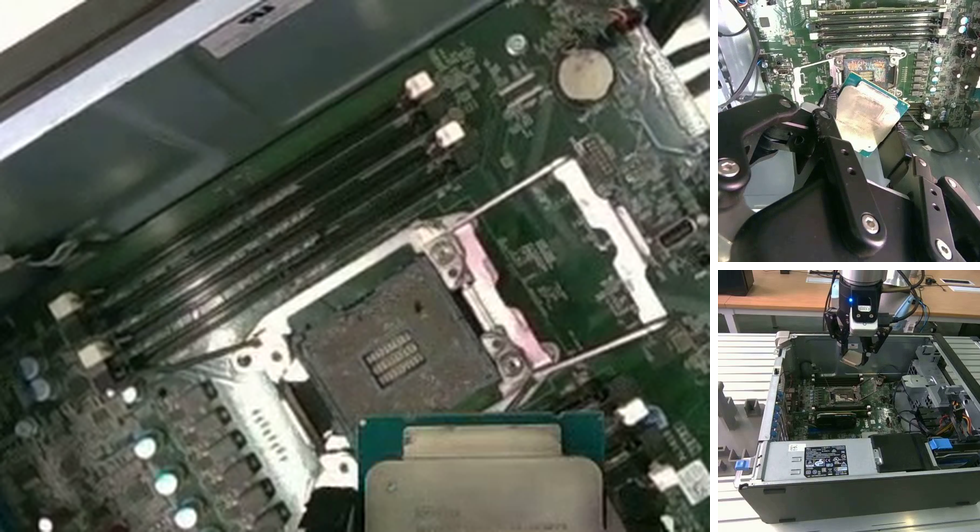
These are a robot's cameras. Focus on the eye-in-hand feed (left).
the spot at pixel column 271, row 65 depth value	24.4cm
depth at the cpu cover located at column 583, row 255	30.6cm
proximity winner the spot at pixel column 631, row 153 vs the spot at pixel column 7, row 126	The spot at pixel column 7, row 126
camera range to the spot at pixel column 687, row 104	30.2cm
